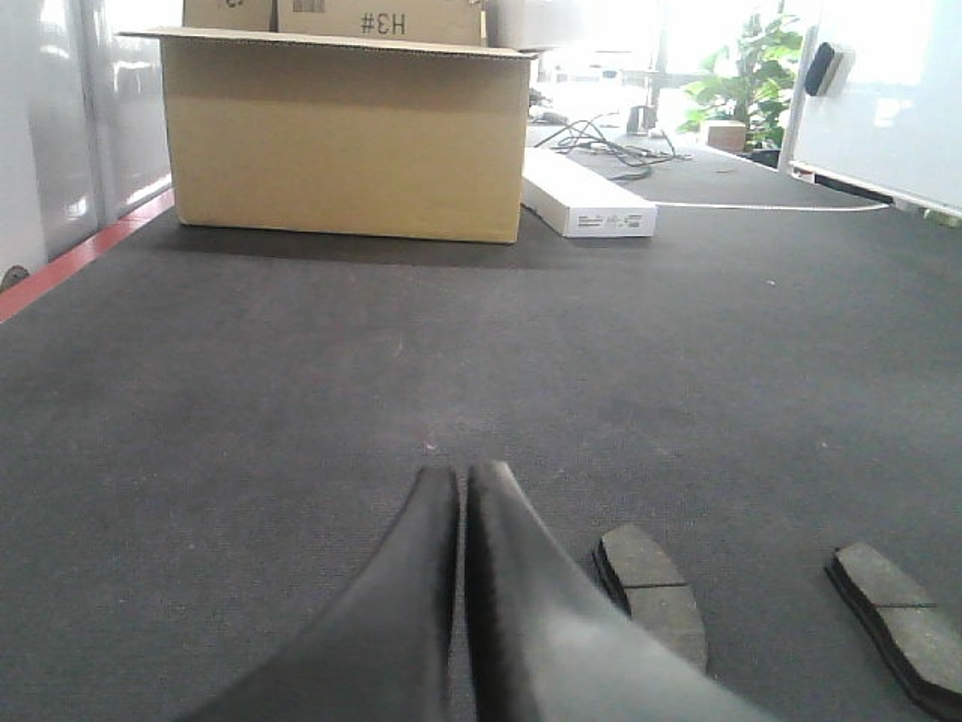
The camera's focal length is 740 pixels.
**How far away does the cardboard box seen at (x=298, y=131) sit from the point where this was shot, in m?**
Approx. 0.94m.

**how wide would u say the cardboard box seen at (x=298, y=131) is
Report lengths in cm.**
Approx. 25cm.

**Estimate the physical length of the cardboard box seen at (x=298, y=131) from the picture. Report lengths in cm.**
Approx. 44cm.

